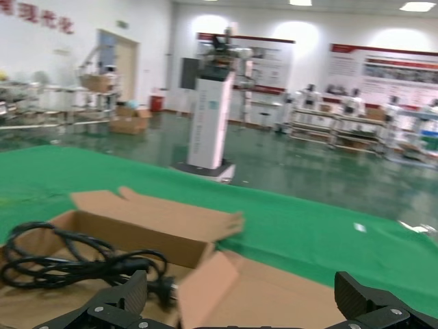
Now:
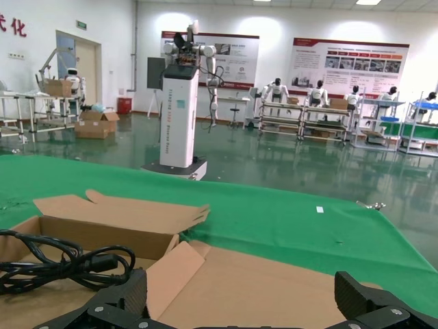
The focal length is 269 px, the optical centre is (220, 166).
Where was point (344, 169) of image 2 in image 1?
[376, 183]
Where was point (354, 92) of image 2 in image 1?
[392, 103]
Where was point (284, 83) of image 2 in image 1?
[318, 90]
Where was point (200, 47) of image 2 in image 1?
[235, 49]
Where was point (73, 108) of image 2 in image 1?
[109, 103]
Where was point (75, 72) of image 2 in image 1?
[113, 69]
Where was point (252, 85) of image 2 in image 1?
[284, 90]
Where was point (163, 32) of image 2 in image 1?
[199, 34]
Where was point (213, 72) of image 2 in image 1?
[247, 75]
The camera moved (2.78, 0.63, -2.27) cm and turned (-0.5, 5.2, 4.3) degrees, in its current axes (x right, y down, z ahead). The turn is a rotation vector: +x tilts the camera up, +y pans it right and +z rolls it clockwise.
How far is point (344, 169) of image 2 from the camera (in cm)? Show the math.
In image 1: (376, 183)
Lens distortion: small
Without the rotation = (376, 183) rotated by (0.5, -5.2, -4.3) degrees = (346, 170)
Parallax in x = 346 - 344 = 2 px, too small to triangulate
Depth by eye: about 410.0 cm
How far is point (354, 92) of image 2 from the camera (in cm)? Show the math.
In image 1: (392, 103)
Lens distortion: small
Without the rotation = (392, 103) rotated by (0.5, -5.2, -4.3) degrees = (355, 93)
Parallax in x = 355 - 354 = 1 px, too small to triangulate
Depth by eye: about 616.0 cm
